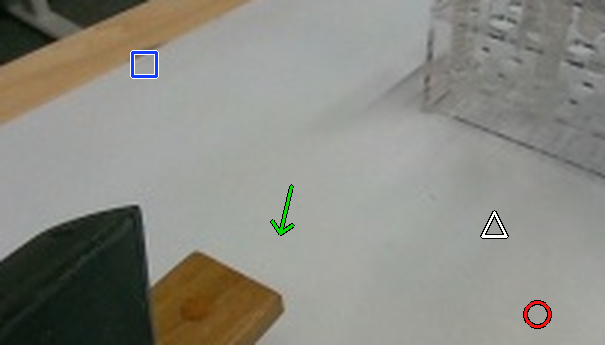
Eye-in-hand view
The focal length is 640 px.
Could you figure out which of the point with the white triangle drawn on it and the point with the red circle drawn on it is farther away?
the point with the white triangle drawn on it
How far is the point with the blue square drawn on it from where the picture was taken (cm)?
about 47.1 cm
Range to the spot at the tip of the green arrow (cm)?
about 33.6 cm
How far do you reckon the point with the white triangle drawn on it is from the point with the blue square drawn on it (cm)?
about 27.1 cm
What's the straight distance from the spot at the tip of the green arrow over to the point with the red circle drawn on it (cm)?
about 13.5 cm
